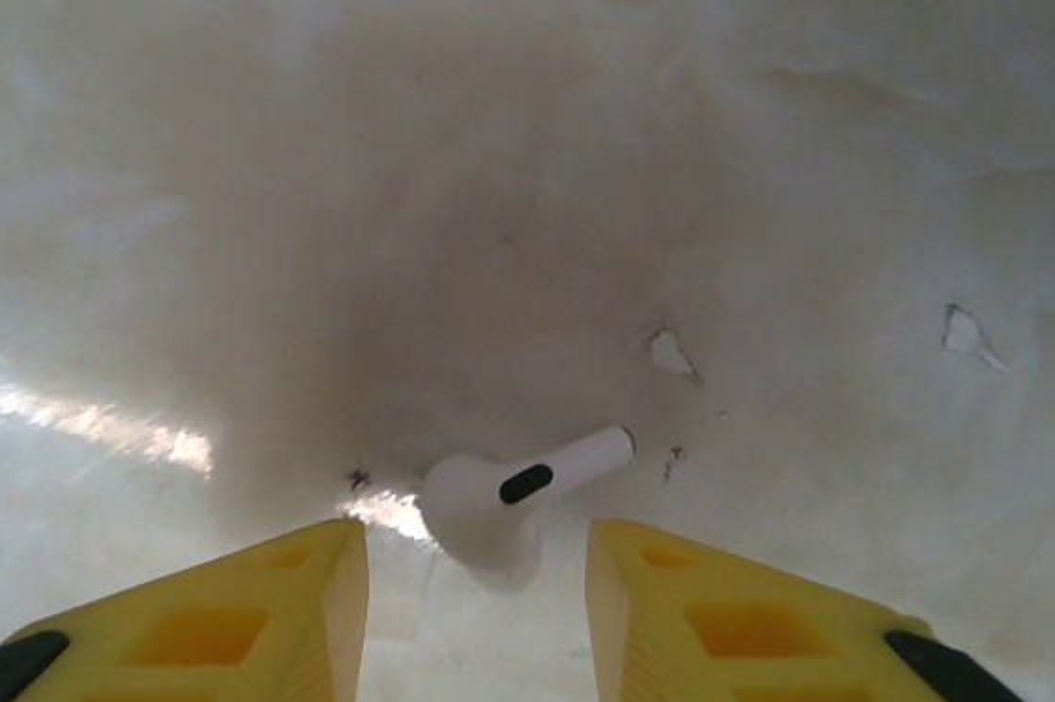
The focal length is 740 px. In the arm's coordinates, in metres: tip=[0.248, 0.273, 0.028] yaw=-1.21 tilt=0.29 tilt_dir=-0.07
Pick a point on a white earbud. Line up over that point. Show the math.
White earbud: at (512, 495)
Where the gripper would land: (462, 485)
Error right in the picture ~ 0.007 m
Error up in the picture ~ -0.001 m
Picture right, in the arm's axes = (cos(yaw), sin(yaw)) = (cos(-1.21), sin(-1.21)) = (0.353, -0.936)
Picture up, in the arm's axes = (-sin(yaw), cos(yaw)) = (0.936, 0.353)
Move = error right * picture right + error up * picture up = 0.007 * (0.353, -0.936) + (-0.001) * (0.936, 0.353) = (0.002, -0.007) m
New position = tip + move = (0.248, 0.273) + (0.002, -0.007) = (0.250, 0.266) m
Distance to move = sqrt(0.002**2 + (-0.007)**2) = 0.007 m
Lined up before moving (within 0.02 m)? 0.007 < 0.02, so yes
